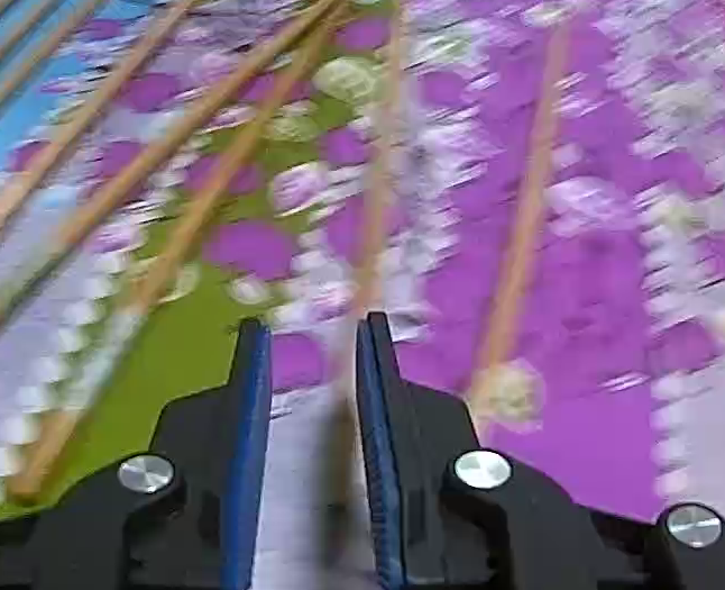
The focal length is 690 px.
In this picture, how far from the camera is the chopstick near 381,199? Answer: about 7.8in
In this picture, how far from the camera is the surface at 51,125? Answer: about 8.3in
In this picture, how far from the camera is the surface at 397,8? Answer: about 10.8in
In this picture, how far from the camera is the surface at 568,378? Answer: about 6.3in
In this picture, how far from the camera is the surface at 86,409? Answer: about 5.7in
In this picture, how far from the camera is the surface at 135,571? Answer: about 2.8in
